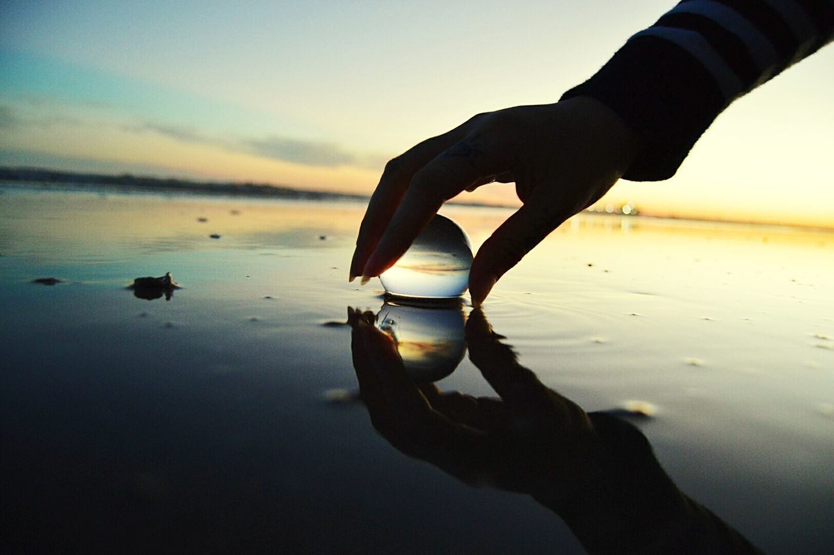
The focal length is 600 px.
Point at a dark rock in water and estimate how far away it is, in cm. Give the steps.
Pixel: (154, 287)
Edges: (128, 288), (180, 285)
Size in pixels = √((180 - 128)² + (288 - 285)²) = 52 px
Physical size ≈ 4.8 cm
Distance = focal length × physical size / size in pixels = 600 × 4.8 / 52 = 55.4 cm
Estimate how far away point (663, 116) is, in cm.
35.7
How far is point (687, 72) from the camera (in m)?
0.356
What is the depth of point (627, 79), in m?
0.364
